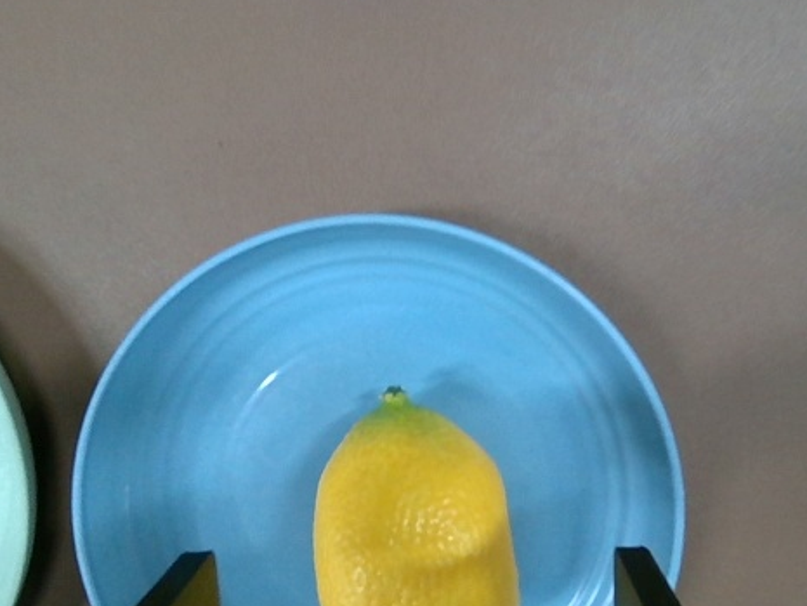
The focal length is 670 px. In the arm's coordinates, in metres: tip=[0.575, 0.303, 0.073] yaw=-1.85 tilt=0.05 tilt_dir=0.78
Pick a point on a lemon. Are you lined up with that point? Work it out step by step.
Lemon: at (417, 580)
Spot straight below the gripper: (422, 537)
Gap right in the picture ~ -0.001 m
Gap up in the picture ~ -0.011 m
Picture right, in the arm's axes = (cos(yaw), sin(yaw)) = (cos(-1.85), sin(-1.85)) = (-0.276, -0.961)
Picture up, in the arm's axes = (-sin(yaw), cos(yaw)) = (0.961, -0.276)
Move = gap right * picture right + gap up * picture up = -0.001 * (-0.276, -0.961) + (-0.011) * (0.961, -0.276) = (-0.010, 0.004) m
New position = tip + move = (0.575, 0.303) + (-0.010, 0.004) = (0.565, 0.307) m
Length of the move = sqrt((-0.010)**2 + 0.004**2) = 0.011 m
Lined up (within 0.02 m)? 0.011 < 0.02, so yes
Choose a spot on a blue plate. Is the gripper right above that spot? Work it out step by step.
Blue plate: at (240, 381)
Spot straight below the gripper: (422, 537)
Gap right in the picture ~ -0.064 m
Gap up in the picture ~ 0.032 m
Picture right, in the arm's axes = (cos(yaw), sin(yaw)) = (cos(-1.85), sin(-1.85)) = (-0.276, -0.961)
Picture up, in the arm's axes = (-sin(yaw), cos(yaw)) = (0.961, -0.276)
Move = gap right * picture right + gap up * picture up = -0.064 * (-0.276, -0.961) + 0.032 * (0.961, -0.276) = (0.048, 0.053) m
New position = tip + move = (0.575, 0.303) + (0.048, 0.053) = (0.623, 0.356) m
Length of the move = sqrt(0.048**2 + 0.053**2) = 0.072 m
Lined up (within 0.02 m)? 0.072 >= 0.02, so no
